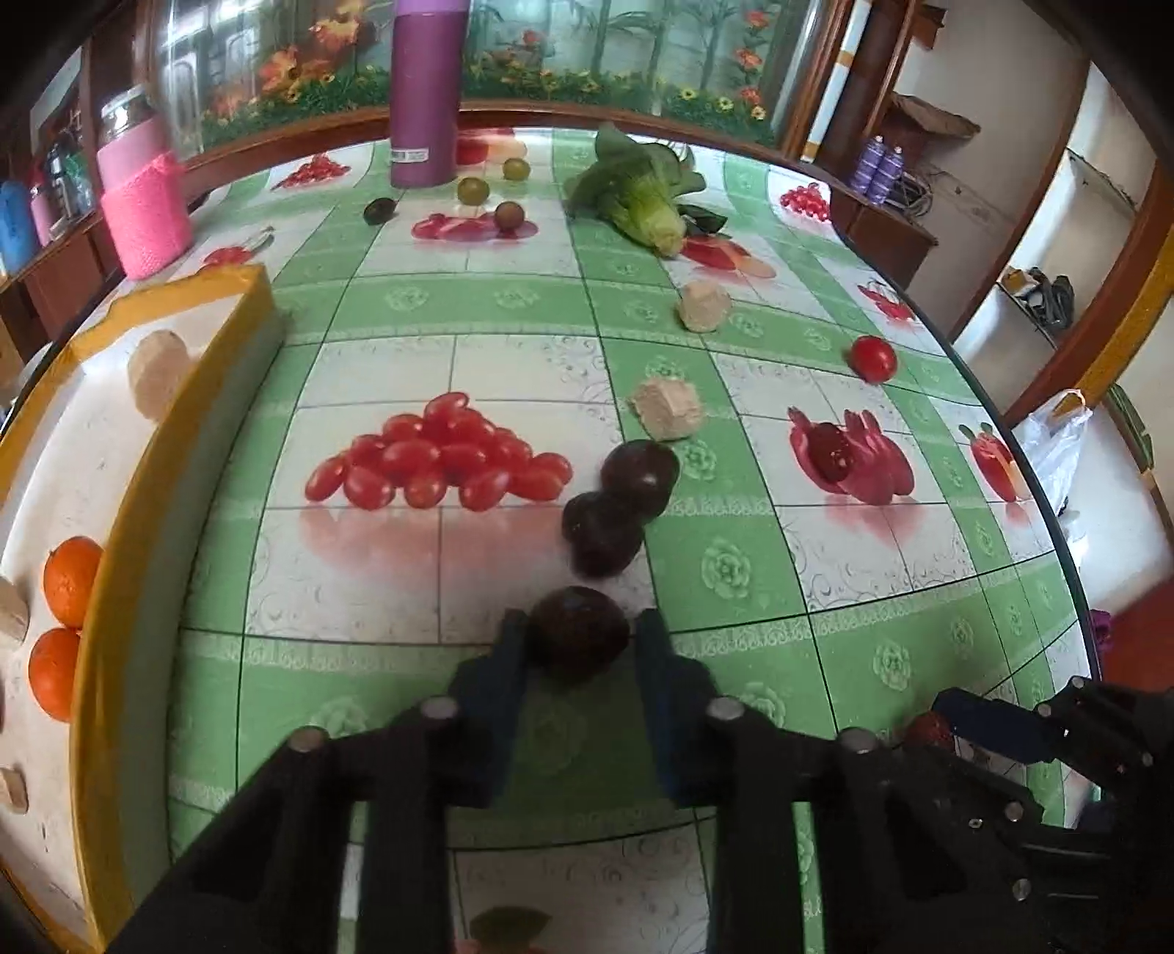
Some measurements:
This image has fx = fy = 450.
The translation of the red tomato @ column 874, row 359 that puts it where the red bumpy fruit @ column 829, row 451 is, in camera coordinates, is 7.0 cm left, 6.6 cm down and 4.5 cm back.
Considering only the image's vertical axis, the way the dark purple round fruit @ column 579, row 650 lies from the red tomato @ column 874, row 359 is down.
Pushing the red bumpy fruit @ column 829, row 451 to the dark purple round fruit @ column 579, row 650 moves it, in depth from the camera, closer
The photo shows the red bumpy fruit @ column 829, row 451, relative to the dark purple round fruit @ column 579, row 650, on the right.
